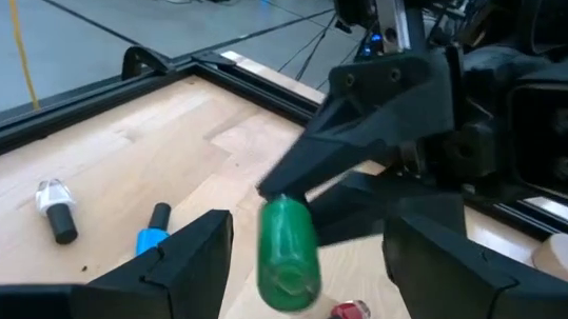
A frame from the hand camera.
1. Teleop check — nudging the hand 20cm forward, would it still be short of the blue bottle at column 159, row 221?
no
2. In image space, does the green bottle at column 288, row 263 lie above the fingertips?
no
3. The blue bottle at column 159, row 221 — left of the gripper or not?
yes
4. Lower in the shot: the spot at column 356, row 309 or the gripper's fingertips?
the spot at column 356, row 309
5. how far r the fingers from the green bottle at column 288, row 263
0.9in
